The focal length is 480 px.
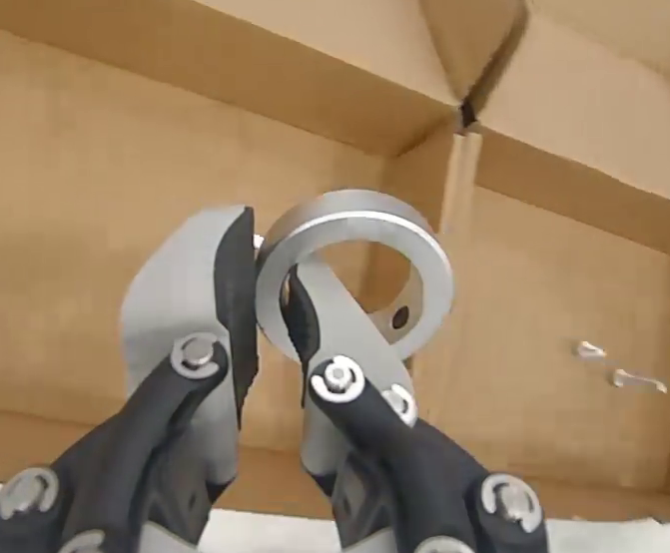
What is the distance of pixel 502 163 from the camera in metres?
0.318

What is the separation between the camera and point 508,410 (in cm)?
37.1

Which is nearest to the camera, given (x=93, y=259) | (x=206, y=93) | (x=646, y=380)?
(x=93, y=259)

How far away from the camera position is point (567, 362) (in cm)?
39.4

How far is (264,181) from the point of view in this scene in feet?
0.954

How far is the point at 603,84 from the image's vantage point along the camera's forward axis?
40.3 cm

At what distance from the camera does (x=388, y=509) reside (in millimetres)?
74

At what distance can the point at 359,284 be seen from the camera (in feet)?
1.042

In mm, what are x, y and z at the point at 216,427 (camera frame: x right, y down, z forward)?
(-22, 28, 88)

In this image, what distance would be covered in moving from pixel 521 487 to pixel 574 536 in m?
0.405

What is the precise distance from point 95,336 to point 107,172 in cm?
9.3

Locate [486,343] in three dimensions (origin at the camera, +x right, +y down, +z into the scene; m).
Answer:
(0.108, 0.048, 0.362)

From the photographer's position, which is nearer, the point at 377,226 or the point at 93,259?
the point at 377,226

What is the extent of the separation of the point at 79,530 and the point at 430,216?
0.240 metres

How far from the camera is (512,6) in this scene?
0.259m

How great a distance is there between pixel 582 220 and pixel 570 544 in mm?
258

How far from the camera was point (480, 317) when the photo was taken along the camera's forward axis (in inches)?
14.17

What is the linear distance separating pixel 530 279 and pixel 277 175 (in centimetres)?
21.0

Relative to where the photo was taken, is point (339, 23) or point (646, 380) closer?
point (339, 23)

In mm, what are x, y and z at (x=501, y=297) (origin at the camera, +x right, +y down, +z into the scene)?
(121, 15, 368)

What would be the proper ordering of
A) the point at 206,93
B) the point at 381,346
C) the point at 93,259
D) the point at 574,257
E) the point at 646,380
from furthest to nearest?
the point at 646,380
the point at 574,257
the point at 206,93
the point at 93,259
the point at 381,346

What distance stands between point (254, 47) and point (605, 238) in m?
0.321

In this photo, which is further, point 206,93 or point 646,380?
point 646,380
